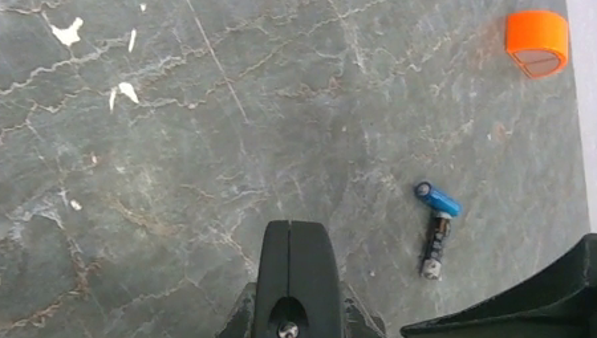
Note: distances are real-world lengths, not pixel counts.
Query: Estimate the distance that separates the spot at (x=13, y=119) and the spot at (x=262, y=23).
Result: 11.5 cm
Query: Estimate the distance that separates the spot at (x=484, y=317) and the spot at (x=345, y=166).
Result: 9.6 cm
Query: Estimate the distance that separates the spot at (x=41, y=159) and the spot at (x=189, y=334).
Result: 7.8 cm
